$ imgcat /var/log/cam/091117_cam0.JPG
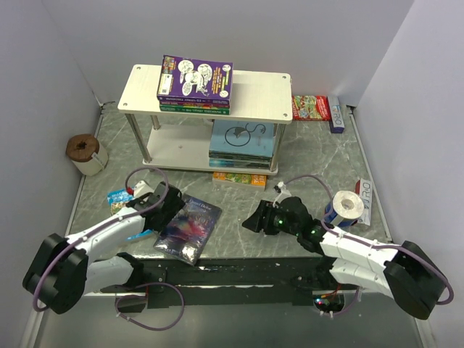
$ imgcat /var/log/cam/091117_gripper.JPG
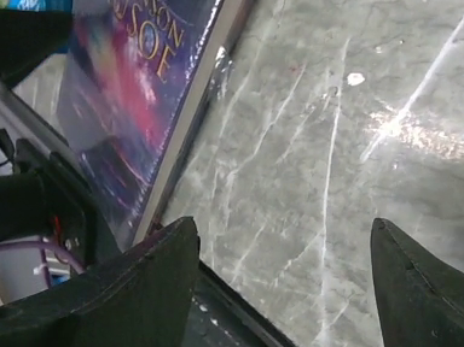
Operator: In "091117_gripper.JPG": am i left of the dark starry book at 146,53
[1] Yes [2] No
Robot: 2
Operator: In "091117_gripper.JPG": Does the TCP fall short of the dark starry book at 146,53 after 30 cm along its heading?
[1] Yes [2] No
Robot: 2
